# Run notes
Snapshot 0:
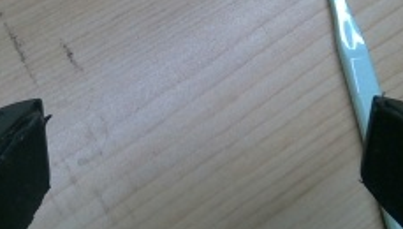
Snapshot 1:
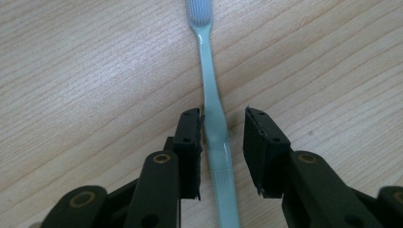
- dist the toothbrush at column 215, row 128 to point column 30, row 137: 10 cm
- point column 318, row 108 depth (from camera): 12 cm
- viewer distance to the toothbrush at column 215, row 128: 10 cm
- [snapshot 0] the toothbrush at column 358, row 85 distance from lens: 18 cm
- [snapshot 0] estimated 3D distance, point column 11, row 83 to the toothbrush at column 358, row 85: 16 cm
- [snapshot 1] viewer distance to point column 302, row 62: 11 cm
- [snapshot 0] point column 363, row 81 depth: 18 cm
